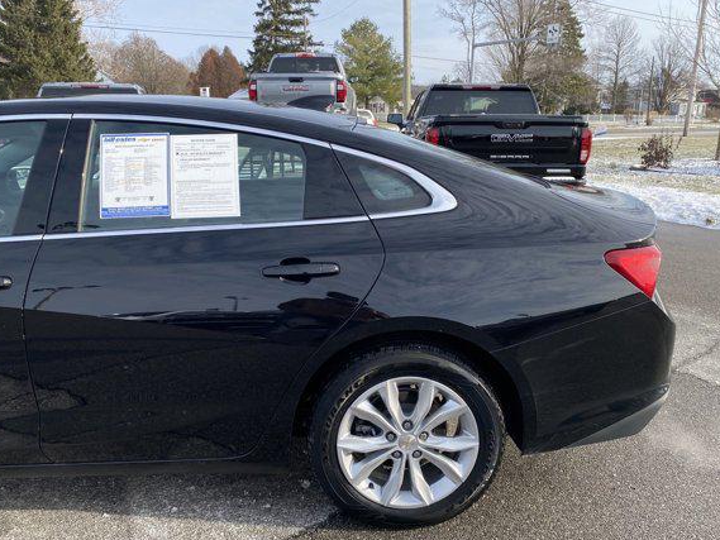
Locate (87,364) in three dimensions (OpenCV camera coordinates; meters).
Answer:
(-0.99, 0.35, 2.24)

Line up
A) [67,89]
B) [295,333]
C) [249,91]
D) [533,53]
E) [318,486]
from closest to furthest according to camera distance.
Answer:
[295,333]
[318,486]
[67,89]
[249,91]
[533,53]

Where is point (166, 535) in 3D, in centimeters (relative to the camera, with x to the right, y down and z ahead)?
(-77, 105, 242)

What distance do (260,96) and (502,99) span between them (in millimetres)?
4216

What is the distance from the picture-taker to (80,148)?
2.35m

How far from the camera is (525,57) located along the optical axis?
35954mm

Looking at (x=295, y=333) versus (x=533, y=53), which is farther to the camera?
(x=533, y=53)

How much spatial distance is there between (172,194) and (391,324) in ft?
3.20

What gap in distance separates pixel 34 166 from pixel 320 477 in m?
1.62

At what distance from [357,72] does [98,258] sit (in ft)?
202

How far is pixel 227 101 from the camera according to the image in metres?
2.66

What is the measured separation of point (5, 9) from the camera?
3205 cm

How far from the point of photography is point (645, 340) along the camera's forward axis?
8.14 ft

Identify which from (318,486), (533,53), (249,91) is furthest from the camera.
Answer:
(533,53)

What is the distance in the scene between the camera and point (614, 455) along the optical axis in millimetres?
3013

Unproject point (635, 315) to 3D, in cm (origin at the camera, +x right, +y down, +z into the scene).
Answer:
(108, 18, 245)

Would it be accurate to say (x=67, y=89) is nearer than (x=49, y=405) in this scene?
No

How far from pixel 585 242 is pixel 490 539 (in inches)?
48.0

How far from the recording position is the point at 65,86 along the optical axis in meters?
8.42

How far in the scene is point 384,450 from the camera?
7.83 feet

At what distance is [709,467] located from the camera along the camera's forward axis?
9.55 feet

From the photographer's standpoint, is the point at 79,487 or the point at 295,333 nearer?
the point at 295,333

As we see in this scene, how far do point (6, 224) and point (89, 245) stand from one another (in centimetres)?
35
